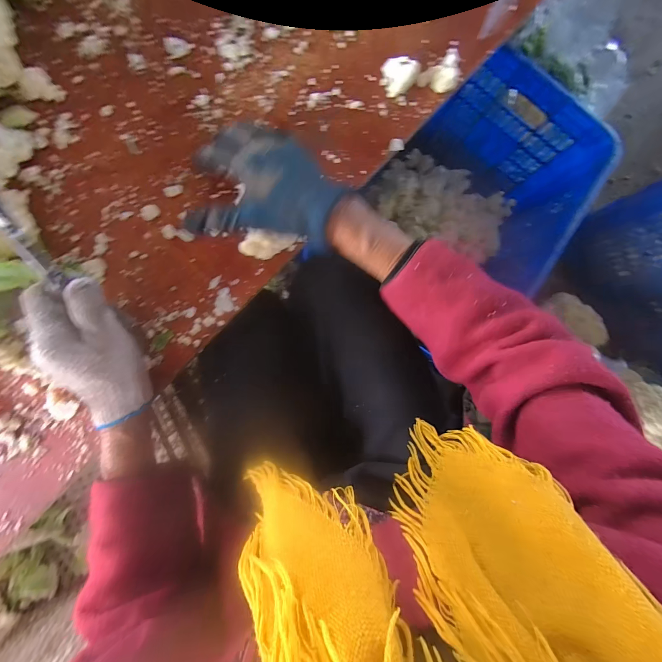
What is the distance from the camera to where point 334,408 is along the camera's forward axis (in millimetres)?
364

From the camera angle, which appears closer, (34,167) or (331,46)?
(34,167)

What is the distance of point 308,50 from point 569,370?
445 millimetres

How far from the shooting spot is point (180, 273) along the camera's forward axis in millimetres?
337

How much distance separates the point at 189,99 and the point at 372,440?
0.447 metres

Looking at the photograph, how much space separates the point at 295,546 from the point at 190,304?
0.269 metres

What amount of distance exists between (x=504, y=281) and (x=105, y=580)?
2.257 feet

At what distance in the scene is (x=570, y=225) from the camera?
50.5 centimetres

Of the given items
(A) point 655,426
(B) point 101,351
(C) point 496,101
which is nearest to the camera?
(B) point 101,351

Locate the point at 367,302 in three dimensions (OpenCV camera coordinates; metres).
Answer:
(0.044, -0.034, 0.367)

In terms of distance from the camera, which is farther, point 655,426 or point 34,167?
point 655,426

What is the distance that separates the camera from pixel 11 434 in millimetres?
314

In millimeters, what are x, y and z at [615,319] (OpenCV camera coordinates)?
(699, -28, 749)

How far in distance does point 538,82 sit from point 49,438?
0.872 meters

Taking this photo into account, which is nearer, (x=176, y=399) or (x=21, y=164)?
(x=21, y=164)

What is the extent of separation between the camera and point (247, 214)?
0.272 metres

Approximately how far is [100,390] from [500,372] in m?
0.360

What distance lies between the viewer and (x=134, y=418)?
28.9 cm

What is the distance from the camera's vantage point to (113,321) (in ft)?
0.871

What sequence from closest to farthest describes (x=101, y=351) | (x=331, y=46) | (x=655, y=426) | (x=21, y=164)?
(x=101, y=351), (x=21, y=164), (x=331, y=46), (x=655, y=426)

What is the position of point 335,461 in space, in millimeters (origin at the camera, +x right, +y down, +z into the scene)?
(5, 149, 347)

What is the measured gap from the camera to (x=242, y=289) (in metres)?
0.345

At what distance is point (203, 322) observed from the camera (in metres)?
0.336
